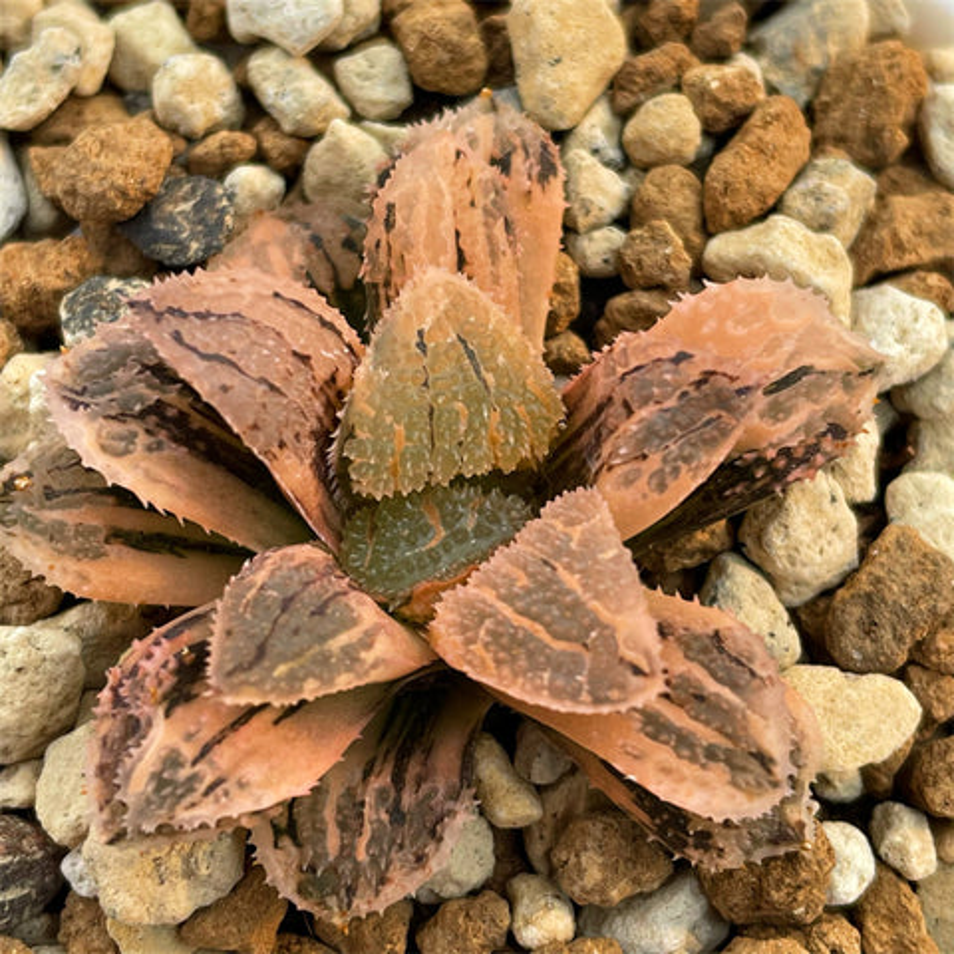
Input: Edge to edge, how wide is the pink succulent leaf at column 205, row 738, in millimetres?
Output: Probably around 12 millimetres.
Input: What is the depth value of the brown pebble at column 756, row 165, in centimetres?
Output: 11.5 centimetres or so.
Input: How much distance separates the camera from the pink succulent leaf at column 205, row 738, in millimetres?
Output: 88 millimetres.
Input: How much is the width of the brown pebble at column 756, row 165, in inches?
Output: Approximately 0.2 inches.
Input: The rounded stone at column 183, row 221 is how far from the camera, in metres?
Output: Its depth is about 0.113 metres.
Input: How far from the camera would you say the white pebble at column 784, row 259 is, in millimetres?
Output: Estimated at 112 millimetres.
